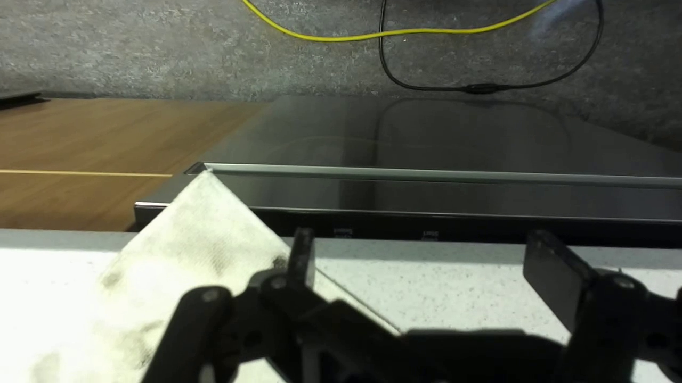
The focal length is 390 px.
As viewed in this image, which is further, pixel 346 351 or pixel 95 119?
pixel 95 119

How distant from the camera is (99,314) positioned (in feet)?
0.88

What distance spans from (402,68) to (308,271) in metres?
0.95

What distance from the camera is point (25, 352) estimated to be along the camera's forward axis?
0.28 m

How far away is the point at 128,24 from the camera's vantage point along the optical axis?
99.2cm

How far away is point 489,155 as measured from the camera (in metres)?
0.44

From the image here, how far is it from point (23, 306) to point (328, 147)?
0.31 m

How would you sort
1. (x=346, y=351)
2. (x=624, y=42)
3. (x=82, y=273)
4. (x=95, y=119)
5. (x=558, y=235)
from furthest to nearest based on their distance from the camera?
1. (x=624, y=42)
2. (x=95, y=119)
3. (x=558, y=235)
4. (x=82, y=273)
5. (x=346, y=351)

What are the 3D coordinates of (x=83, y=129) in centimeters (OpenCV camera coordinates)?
(-42.0, -10.1, 63.4)

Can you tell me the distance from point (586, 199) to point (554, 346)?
0.27 meters

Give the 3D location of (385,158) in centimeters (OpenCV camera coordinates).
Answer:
(4.6, -3.6, 41.9)

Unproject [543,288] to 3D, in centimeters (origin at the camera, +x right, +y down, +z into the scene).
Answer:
(7.4, 3.5, 14.4)

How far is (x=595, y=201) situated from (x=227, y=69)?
3.054 feet

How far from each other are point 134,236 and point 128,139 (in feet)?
1.15

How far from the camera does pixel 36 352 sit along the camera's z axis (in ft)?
0.92

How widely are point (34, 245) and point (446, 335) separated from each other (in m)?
0.28

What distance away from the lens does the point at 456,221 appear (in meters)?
0.28

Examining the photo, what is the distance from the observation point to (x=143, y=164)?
1.471ft

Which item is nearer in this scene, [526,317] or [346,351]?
[346,351]

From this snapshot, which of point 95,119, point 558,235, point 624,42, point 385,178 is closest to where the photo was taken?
point 558,235

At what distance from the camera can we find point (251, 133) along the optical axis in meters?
0.53

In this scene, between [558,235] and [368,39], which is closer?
[558,235]

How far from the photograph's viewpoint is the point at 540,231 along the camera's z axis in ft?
0.49
